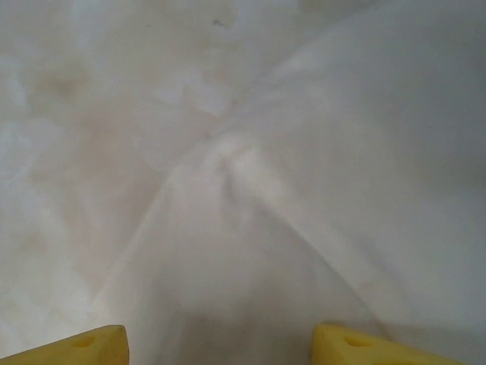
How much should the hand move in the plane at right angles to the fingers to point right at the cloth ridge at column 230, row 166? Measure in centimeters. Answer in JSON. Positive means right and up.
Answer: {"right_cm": 0.4, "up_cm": 3.8}
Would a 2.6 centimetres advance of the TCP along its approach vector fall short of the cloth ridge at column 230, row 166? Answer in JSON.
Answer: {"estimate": true}
